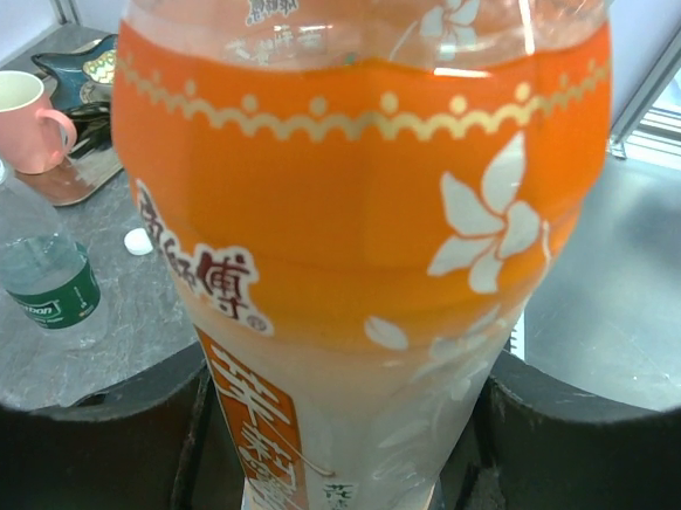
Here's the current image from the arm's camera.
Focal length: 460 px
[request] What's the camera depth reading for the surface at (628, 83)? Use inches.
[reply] 28.4 inches
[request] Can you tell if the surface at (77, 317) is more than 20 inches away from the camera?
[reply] no
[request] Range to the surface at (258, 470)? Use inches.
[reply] 3.7 inches
